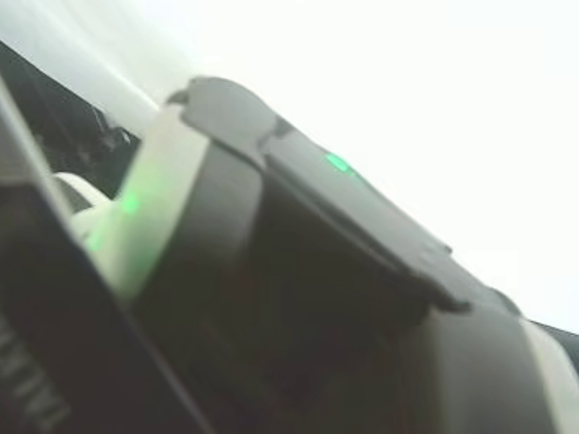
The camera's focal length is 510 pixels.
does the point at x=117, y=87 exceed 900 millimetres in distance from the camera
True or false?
false
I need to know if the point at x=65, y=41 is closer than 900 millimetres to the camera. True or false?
true
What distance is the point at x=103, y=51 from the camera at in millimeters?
442
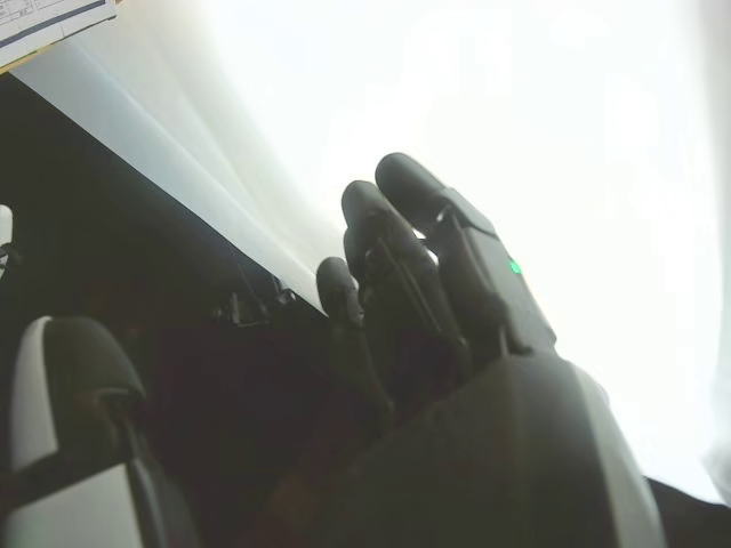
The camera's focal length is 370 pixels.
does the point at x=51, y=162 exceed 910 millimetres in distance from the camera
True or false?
false
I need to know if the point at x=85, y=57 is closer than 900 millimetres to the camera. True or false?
true
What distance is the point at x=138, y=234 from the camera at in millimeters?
429
